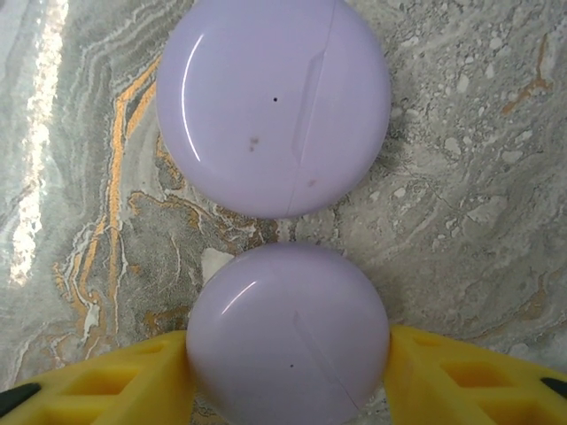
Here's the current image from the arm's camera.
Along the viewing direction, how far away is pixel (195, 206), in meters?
0.090m

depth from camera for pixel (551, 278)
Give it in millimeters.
100mm

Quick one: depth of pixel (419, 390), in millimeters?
68mm

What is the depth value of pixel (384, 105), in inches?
2.8in

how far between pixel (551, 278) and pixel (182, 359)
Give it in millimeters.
105mm

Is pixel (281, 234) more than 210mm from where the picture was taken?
No

